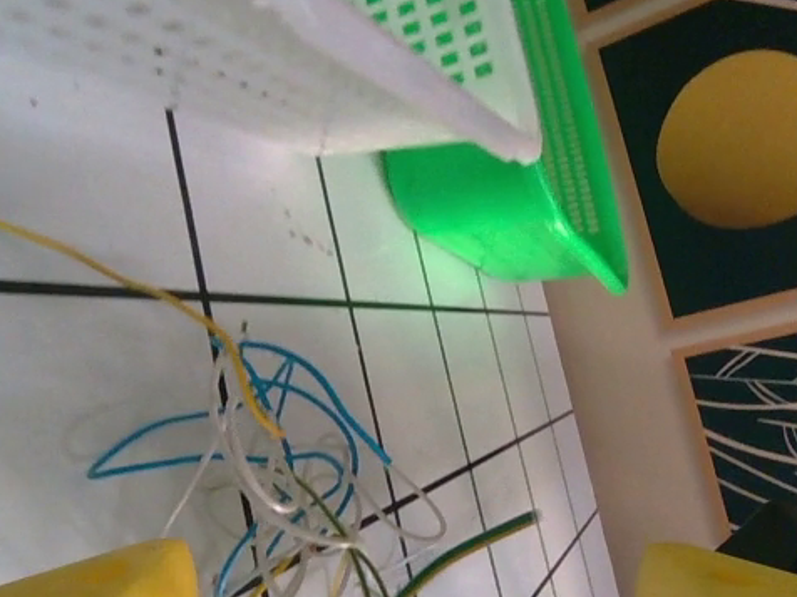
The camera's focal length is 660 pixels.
- Which side edge of the frame is the green basket located at <538, 219> closest to: right or left?
A: left B: right
- B: right
- Sliding the green basket located at <538, 219> straight sideways out of the frame, which way is the shorter trip, left or right?
A: left B: right
- B: right
- Poking the white basket located at <211, 19> so it moves away from the image's vertical centre line: right or left side?
A: left B: right
- B: right
